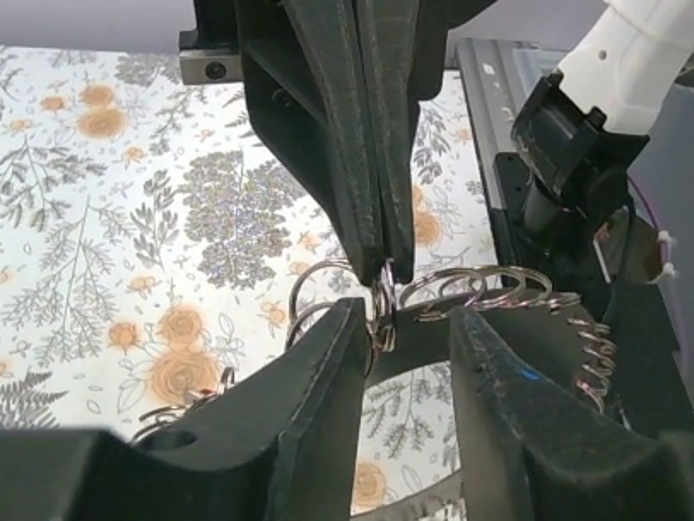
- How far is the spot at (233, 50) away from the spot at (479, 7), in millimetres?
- 129 mm
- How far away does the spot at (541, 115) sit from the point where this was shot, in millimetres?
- 461 mm
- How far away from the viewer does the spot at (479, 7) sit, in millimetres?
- 279 mm
